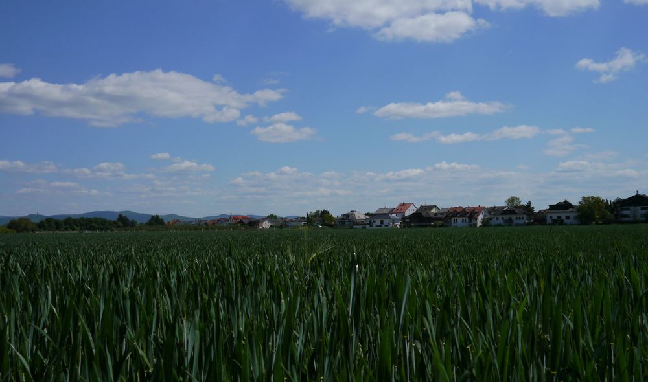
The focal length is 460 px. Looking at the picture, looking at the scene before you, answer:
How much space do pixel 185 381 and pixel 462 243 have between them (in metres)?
13.8

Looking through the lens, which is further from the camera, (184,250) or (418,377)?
(184,250)

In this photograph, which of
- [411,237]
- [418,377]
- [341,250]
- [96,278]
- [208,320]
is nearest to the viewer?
[418,377]

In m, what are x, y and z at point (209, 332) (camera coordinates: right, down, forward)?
(-0.52, 0.64, 2.08)

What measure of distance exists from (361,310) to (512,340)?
0.88m

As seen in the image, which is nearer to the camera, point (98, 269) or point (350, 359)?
point (350, 359)

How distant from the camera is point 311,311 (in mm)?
2504

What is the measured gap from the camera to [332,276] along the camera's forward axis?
357 centimetres

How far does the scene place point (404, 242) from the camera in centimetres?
1483

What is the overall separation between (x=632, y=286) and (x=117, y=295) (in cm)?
377

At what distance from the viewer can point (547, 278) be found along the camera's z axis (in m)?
3.47

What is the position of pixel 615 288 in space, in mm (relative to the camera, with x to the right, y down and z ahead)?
(2244, 750, 3549)

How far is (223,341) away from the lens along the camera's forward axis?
202 cm

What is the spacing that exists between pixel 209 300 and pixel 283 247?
23.5 feet

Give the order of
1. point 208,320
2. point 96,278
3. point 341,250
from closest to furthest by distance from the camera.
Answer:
point 208,320
point 96,278
point 341,250

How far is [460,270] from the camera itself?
15.3ft

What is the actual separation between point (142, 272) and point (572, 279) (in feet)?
11.9

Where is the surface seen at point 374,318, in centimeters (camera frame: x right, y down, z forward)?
(26, 65, 236)

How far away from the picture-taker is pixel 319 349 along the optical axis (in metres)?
2.10

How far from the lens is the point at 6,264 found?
3852 mm

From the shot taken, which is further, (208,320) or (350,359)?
(208,320)

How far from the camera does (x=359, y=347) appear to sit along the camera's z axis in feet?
7.39

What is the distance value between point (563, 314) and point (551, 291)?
3.58ft
